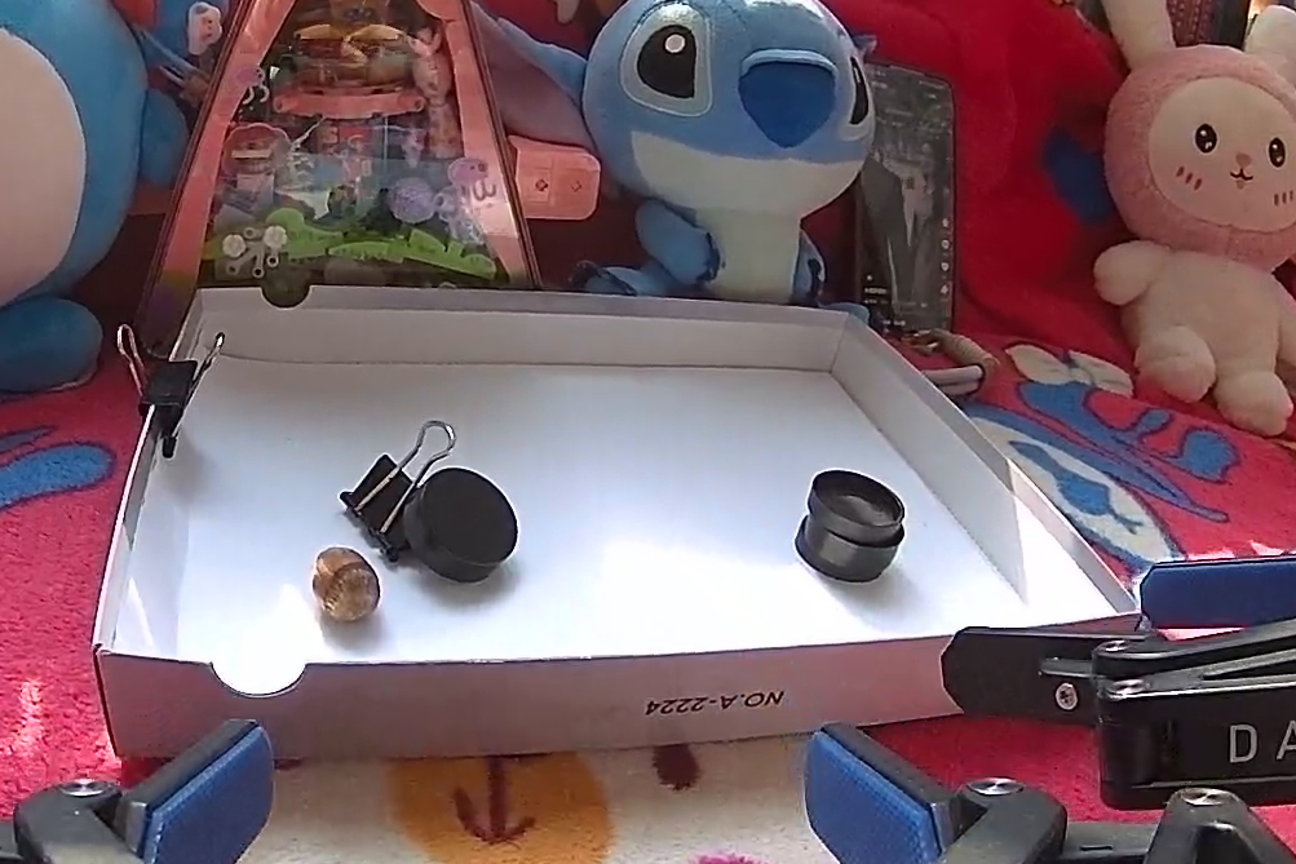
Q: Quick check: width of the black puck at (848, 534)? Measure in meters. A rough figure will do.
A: Maybe 0.03 m.
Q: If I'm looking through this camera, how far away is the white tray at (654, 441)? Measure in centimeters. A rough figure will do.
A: About 38 cm from the camera.
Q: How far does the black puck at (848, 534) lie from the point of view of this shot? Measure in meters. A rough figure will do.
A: Its depth is about 0.31 m.
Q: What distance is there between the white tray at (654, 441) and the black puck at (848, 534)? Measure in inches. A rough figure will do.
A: Approximately 4 in.
